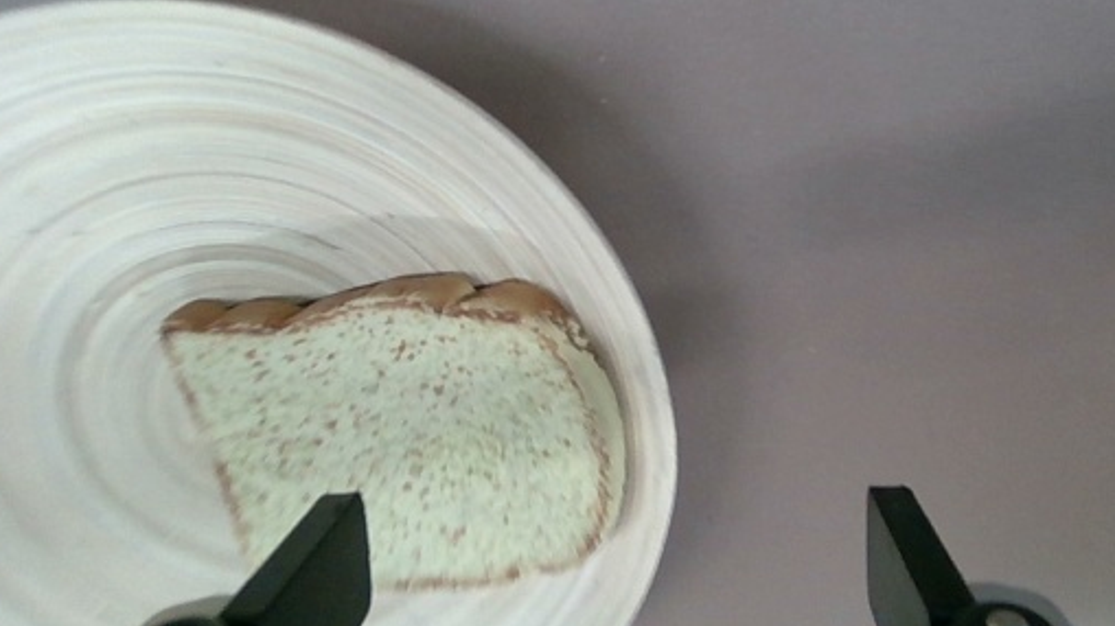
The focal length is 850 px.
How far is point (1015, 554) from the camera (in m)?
0.34
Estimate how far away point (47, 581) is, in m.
0.29
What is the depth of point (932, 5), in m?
0.28
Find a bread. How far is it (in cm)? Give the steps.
Pixel: (395, 434)
Edge pixels: (214, 459), (619, 411)
Size in the image = √((619 − 214)² + (459 − 411)²) = 408 px
True size ≈ 13.1 cm
Depth = focal length × true size ÷ size in the image = 850 × 13.1 ÷ 408 = 27.3 cm
